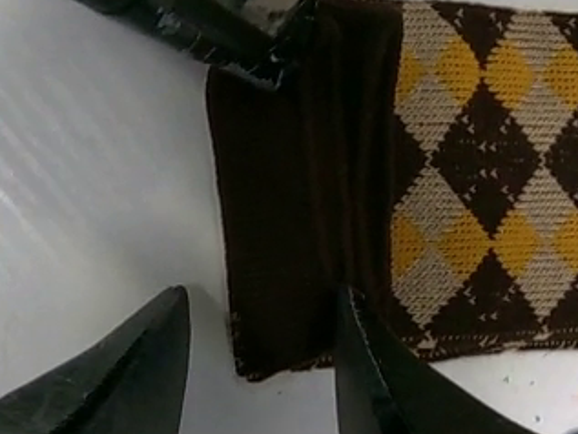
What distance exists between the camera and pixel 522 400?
0.174m

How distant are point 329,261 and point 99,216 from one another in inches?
1.97

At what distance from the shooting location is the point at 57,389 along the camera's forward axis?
0.300 feet

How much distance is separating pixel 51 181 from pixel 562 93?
0.392 ft

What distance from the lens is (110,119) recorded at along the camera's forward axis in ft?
0.501

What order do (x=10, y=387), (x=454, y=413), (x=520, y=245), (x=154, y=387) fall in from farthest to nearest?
(x=520, y=245) > (x=10, y=387) > (x=154, y=387) > (x=454, y=413)

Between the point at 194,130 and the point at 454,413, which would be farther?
the point at 194,130

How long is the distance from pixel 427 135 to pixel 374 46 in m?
0.024

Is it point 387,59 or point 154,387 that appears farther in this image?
point 387,59

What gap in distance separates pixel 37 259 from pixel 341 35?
81 millimetres

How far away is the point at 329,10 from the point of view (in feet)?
0.514

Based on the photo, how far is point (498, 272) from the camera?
167 millimetres

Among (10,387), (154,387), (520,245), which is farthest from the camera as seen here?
(520,245)

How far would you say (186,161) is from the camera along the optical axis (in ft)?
0.513

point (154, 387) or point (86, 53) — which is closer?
point (154, 387)

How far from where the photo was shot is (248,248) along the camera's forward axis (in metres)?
0.155

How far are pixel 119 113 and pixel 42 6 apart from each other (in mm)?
27

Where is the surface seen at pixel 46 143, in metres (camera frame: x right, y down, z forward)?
(-0.051, -0.015, 0.150)

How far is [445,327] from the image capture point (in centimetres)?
16.4

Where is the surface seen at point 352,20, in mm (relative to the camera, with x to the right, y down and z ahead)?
(14, -43, 157)

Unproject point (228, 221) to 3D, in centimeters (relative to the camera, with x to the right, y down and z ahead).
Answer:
(-1.3, 0.1, 15.5)

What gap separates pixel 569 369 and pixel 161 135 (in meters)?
0.114

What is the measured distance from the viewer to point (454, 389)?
0.093m
